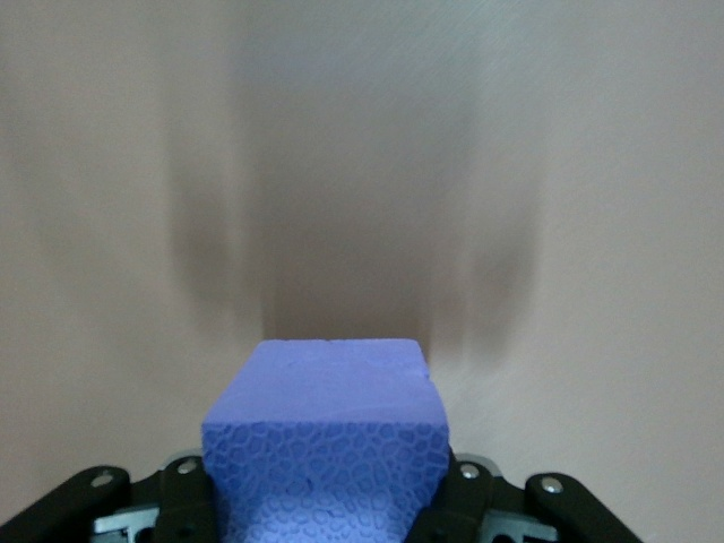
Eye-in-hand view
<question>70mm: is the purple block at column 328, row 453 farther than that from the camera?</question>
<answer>Yes.</answer>
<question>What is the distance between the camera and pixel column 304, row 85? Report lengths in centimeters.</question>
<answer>16.8cm.</answer>
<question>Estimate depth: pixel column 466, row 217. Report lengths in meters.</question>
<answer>0.170m.</answer>
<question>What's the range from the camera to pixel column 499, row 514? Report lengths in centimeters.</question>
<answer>10.5cm.</answer>
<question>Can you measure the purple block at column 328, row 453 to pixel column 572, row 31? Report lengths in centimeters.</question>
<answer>16.2cm.</answer>
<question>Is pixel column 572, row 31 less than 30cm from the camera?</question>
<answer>Yes.</answer>
